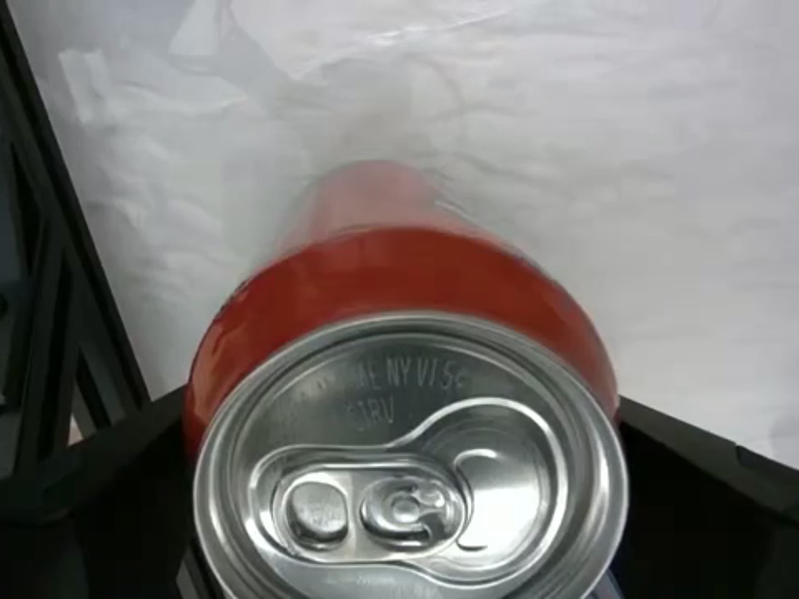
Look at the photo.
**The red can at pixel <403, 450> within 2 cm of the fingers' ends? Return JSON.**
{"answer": false}

